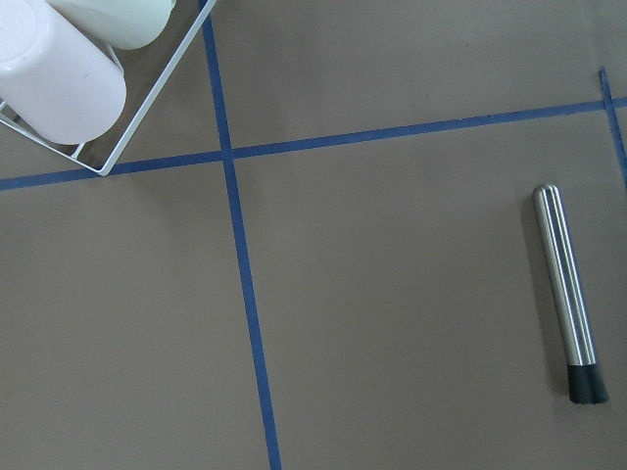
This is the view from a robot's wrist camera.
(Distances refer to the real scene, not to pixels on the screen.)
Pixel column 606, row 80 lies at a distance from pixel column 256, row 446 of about 50.8 cm.
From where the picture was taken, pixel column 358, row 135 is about 44.3 cm away.
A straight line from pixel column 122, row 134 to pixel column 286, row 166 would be 15.0 cm long.
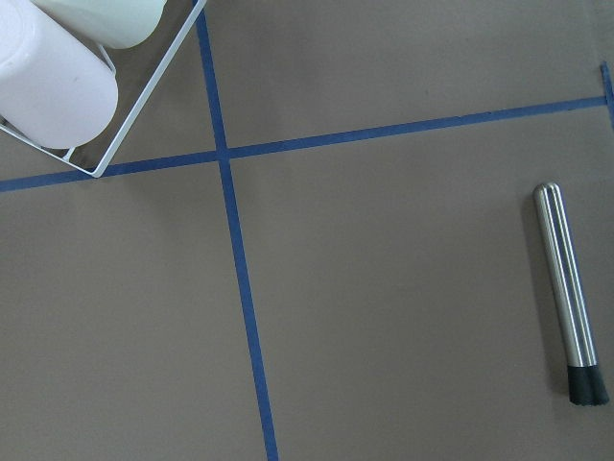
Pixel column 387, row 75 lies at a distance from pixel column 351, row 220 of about 14.7 cm.
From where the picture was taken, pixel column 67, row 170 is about 39.1 cm away.
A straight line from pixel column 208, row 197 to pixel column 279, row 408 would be 19.9 cm long.
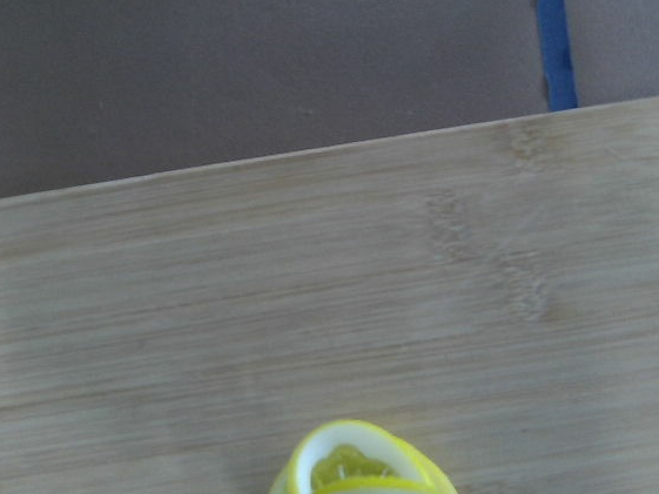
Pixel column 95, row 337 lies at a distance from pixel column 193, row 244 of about 4.5 cm.
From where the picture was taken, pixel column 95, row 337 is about 17.9 cm away.
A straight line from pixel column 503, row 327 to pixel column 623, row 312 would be 4.0 cm long.
